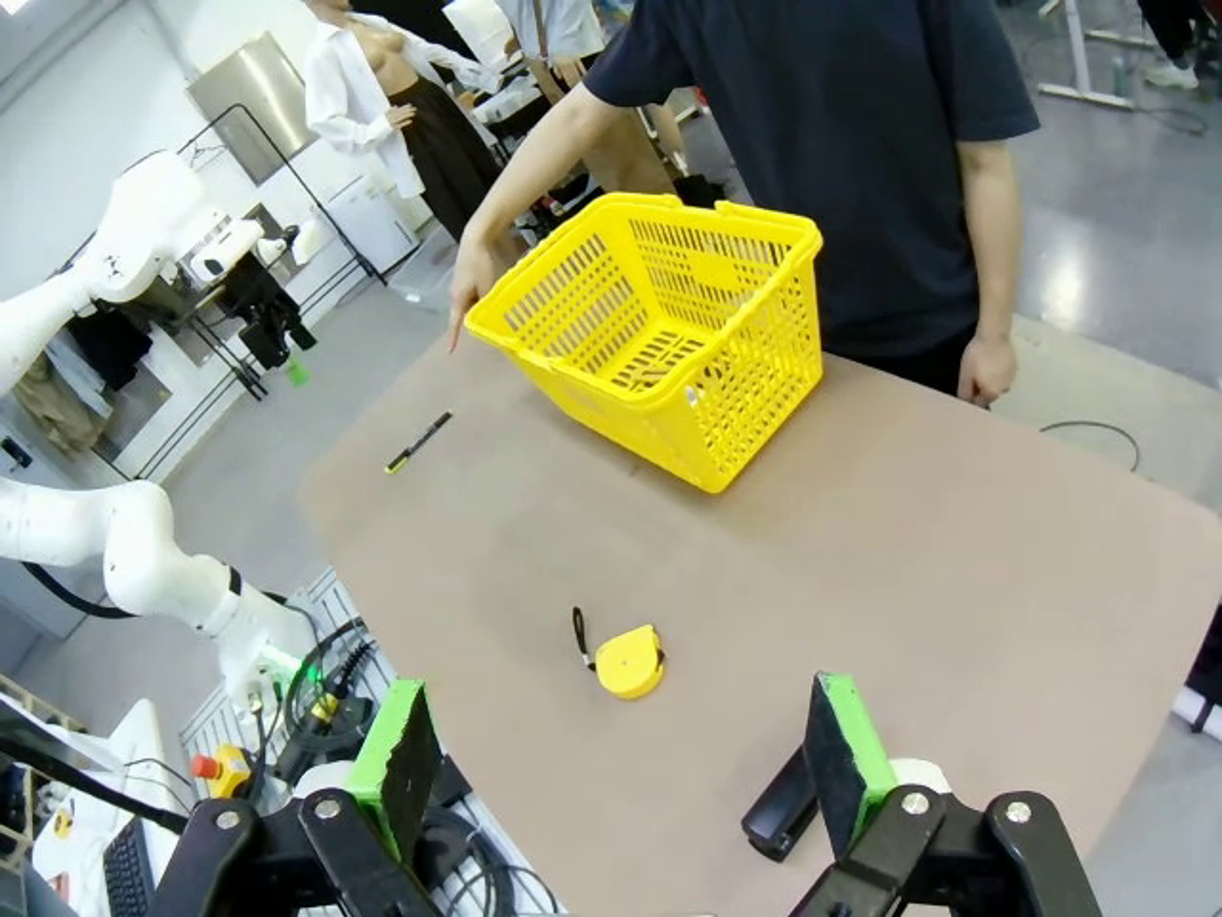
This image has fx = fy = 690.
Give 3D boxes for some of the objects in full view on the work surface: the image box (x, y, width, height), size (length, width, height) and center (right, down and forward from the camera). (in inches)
yellow tape measure: [573, 608, 91, 93], [3.7, 2.6, 1.0], [0.2, 7.4, 24.1] in

